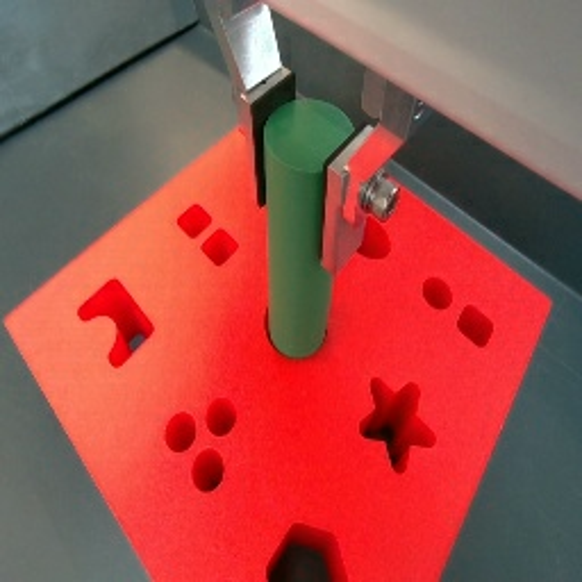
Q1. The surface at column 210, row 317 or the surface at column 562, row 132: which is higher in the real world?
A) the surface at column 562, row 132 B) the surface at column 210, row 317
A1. A

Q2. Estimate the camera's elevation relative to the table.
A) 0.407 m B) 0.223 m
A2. B

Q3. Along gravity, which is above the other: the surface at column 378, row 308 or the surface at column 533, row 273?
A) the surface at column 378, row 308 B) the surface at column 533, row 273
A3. A

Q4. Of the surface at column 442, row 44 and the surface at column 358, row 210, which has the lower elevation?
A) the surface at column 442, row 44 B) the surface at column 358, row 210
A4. B

